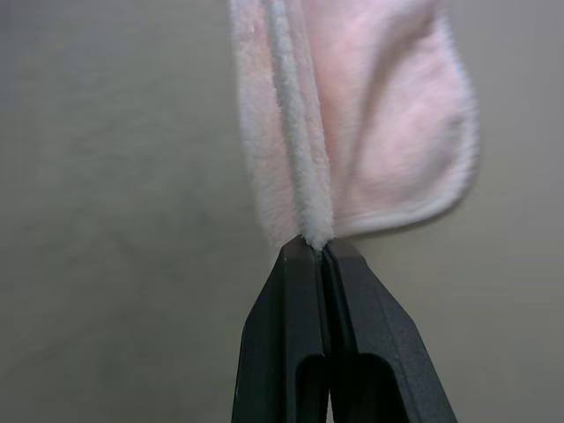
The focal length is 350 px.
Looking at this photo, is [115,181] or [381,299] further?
[115,181]

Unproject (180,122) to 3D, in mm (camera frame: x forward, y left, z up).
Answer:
(186, 53, 49)

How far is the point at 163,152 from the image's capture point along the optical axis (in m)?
0.181

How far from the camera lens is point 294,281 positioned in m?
0.072

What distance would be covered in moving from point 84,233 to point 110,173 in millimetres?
33

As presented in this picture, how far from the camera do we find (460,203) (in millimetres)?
178

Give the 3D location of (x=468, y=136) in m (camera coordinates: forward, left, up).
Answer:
(0.185, -0.102, 0.041)

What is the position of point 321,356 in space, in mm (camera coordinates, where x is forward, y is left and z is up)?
(59, -7, -25)

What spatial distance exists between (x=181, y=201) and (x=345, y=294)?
0.122 meters

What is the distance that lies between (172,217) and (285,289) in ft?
0.372

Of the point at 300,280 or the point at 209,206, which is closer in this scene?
the point at 300,280

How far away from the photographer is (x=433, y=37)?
0.679 ft

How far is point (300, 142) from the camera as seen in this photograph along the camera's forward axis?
3.68 inches

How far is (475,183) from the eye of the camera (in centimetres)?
18.2

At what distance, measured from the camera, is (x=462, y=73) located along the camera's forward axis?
0.660ft

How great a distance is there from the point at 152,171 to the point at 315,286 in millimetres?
133

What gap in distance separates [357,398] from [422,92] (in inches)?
6.96

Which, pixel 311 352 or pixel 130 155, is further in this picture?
pixel 130 155

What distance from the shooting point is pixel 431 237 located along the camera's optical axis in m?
0.171

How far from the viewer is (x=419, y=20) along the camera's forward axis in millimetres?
209
